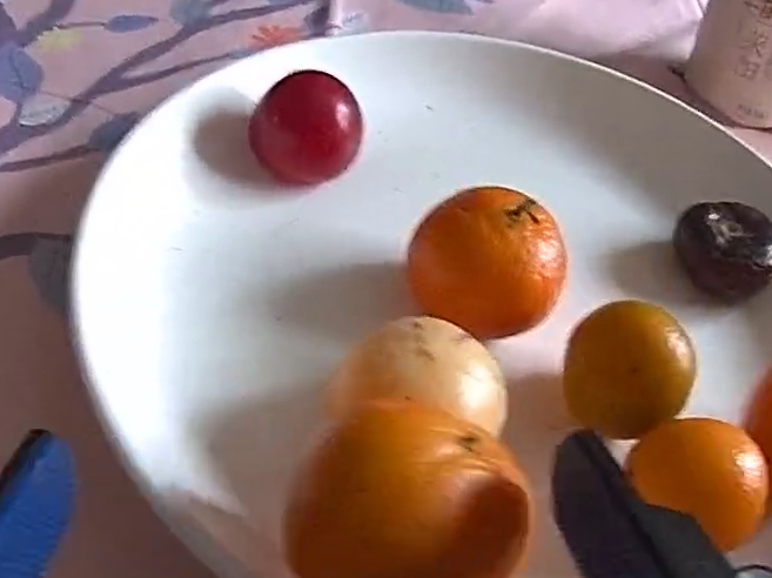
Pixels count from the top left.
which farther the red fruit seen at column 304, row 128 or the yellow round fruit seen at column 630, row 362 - the red fruit
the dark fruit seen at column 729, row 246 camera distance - 21cm
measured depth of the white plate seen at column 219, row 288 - 21cm
